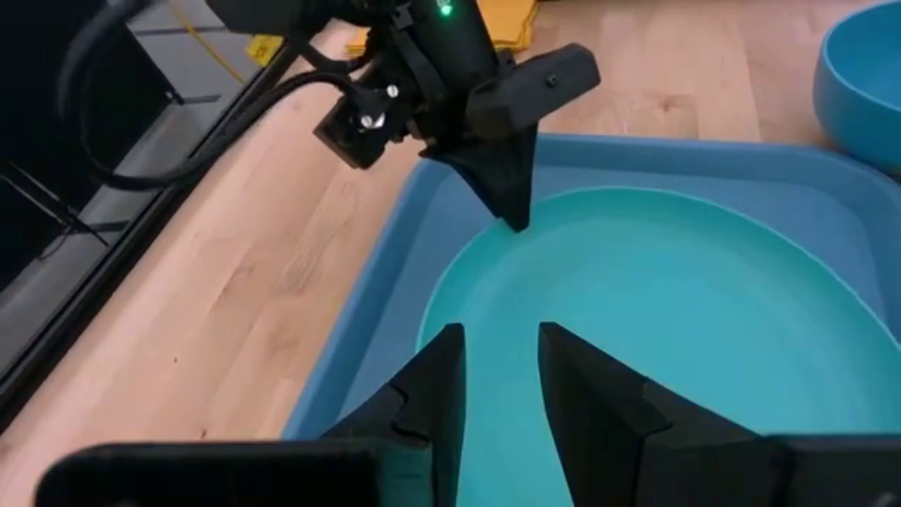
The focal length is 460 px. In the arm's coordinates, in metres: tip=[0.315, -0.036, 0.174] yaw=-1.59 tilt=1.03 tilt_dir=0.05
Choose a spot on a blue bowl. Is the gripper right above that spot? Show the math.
Blue bowl: pixel (859, 65)
Where the gripper would land: (517, 494)
Error right in the picture ≈ 0.290 m
Error up in the picture ≈ 0.279 m
Picture right, in the arm's axes = (cos(yaw), sin(yaw)) = (cos(-1.59), sin(-1.59)) = (-0.019, -1.000)
Picture up, in the arm's axes = (-sin(yaw), cos(yaw)) = (1.000, -0.019)
Move = error right · picture right + error up · picture up = 0.290 · (-0.019, -1.000) + 0.279 · (1.000, -0.019) = (0.273, -0.295) m
Goal = tip + move = (0.315, -0.036) + (0.273, -0.295) = (0.588, -0.331) m
Distance to move = √(0.273² + (-0.295)²) = 0.402 m
Lined up (within 0.02 m)? 0.402 ≥ 0.02, so no
